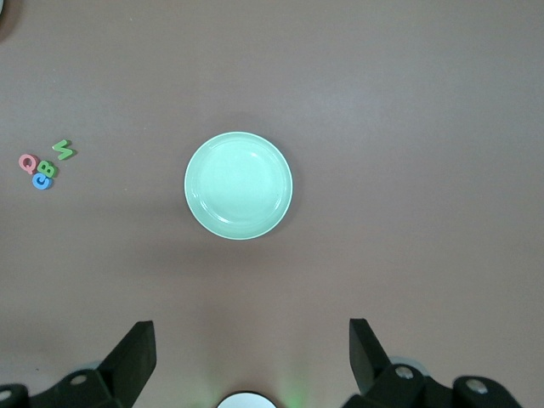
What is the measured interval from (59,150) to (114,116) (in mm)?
129

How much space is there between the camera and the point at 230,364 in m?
0.692

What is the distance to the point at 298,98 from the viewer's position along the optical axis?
1.948 ft

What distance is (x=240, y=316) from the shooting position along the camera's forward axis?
0.672 m

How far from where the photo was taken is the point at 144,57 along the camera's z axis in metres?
0.591

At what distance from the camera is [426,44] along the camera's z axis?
1.869ft

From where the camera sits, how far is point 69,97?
0.608 metres

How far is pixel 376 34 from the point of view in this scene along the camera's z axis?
0.570 metres

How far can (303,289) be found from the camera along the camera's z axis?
2.156 feet

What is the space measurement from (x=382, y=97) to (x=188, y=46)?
1.178 feet

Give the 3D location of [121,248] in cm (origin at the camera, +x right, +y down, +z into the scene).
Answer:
(-30.6, 8.7, 65.7)

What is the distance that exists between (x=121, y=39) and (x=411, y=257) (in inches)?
26.66

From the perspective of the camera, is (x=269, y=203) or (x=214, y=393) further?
(x=214, y=393)

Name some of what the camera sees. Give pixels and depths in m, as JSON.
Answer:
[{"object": "mint plate", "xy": [239, 184], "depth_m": 0.623}]

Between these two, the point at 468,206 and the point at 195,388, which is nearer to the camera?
the point at 468,206

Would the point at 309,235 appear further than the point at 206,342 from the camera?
No

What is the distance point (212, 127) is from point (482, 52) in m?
0.495

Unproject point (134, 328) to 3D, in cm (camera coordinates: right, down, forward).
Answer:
(-6.0, 5.3, 14.0)
